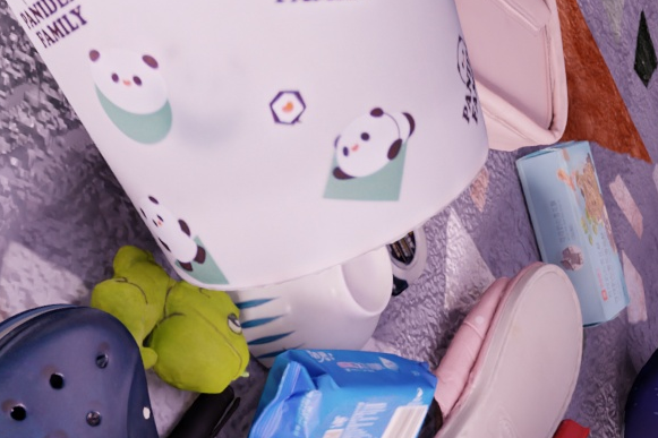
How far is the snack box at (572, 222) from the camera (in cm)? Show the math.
Opposite edges: (550, 146), (599, 324)
Actual size ≈ 17.9 cm
Size in the image = √((599 - 550)² + (324 - 146)²) = 185 px
Focal length ≈ 1040 px
Depth = focal length · actual size / size in the image = 1040 · 17.9 / 185 = 100.6 cm
